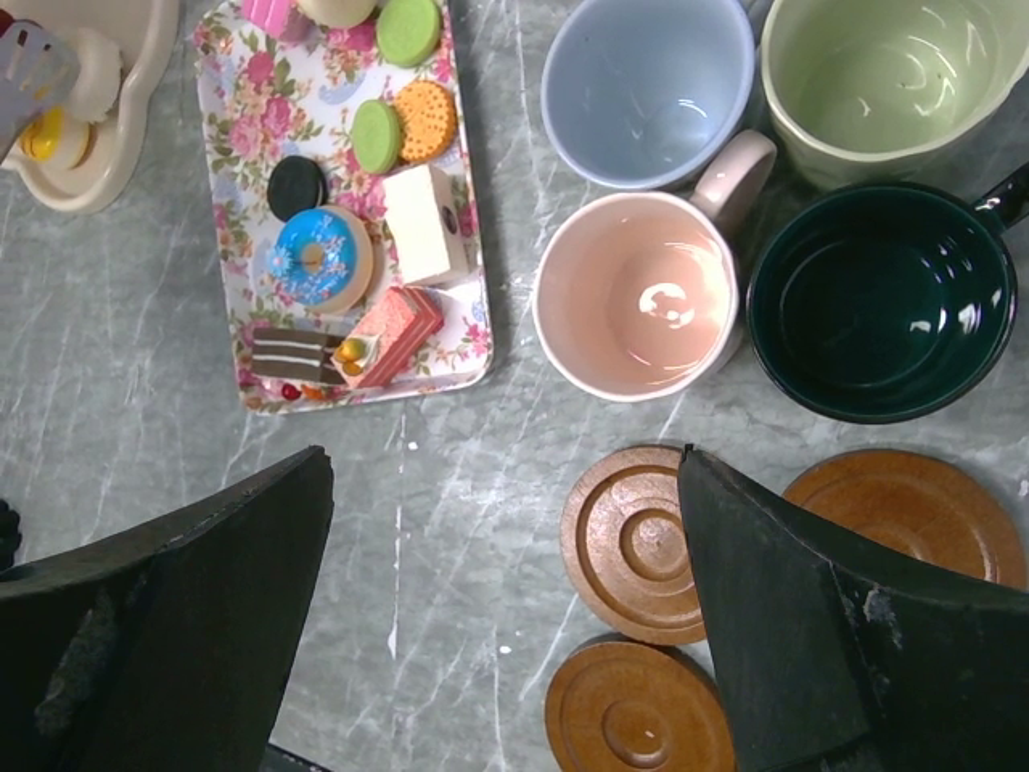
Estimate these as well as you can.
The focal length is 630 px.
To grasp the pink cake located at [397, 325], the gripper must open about 4.0 cm.
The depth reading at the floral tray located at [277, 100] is 44.7 cm.
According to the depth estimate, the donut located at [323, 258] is 39.6 cm from the camera.
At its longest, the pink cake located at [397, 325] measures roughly 7.5 cm.
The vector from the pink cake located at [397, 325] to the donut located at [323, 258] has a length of 7.1 cm.
